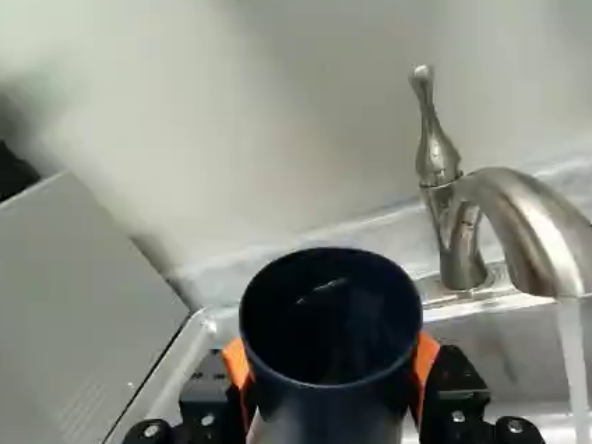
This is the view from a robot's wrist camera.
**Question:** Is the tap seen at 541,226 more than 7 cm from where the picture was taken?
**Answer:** yes

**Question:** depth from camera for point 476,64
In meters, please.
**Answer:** 0.401 m

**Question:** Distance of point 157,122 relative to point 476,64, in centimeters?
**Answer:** 43.6 cm

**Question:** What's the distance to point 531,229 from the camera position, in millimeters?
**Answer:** 177 mm

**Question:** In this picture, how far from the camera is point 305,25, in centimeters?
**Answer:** 43.1 cm

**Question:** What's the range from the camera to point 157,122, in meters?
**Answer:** 0.537 m

